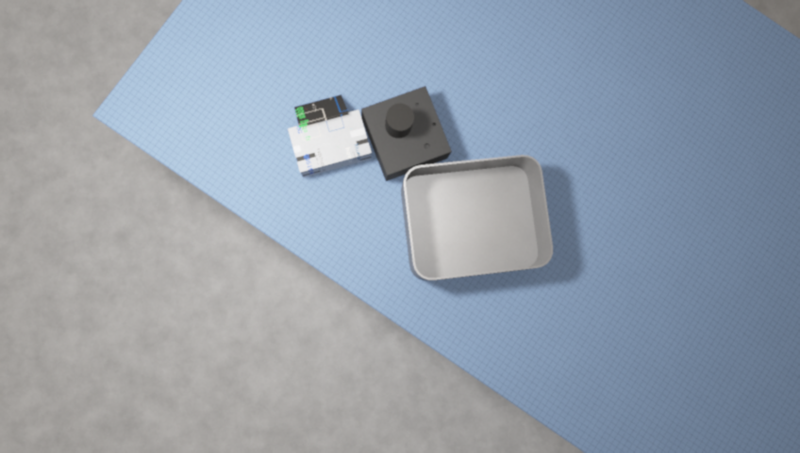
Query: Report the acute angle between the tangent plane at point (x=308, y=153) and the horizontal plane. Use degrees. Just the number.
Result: 0
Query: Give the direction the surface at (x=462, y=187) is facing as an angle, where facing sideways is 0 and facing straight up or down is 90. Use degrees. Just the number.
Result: 90
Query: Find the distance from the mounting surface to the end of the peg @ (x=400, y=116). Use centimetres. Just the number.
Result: 5.3
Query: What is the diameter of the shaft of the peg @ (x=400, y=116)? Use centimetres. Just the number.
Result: 4.7
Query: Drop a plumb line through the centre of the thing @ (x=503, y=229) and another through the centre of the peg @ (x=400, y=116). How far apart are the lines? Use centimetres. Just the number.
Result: 21.4
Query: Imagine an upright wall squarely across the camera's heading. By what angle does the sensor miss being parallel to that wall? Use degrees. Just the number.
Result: 83
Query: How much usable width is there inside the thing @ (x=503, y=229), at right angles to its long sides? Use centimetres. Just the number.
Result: 19.2
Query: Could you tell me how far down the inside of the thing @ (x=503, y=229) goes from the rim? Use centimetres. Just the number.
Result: 8.1
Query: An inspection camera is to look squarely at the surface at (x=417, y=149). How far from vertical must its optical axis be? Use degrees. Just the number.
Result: 0
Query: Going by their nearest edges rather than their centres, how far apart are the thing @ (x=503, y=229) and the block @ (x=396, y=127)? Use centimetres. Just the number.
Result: 0.6
